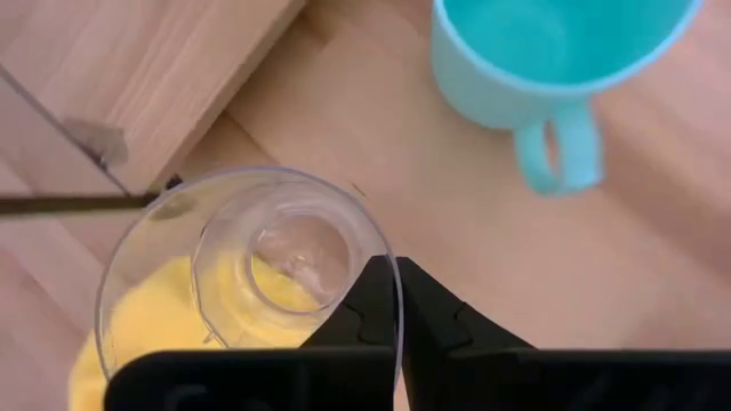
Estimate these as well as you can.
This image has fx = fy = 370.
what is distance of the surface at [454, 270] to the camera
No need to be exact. 22 cm
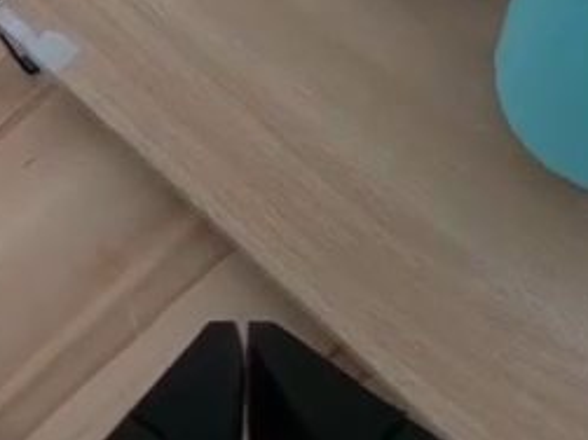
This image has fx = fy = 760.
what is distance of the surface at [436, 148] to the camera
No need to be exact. 26 cm
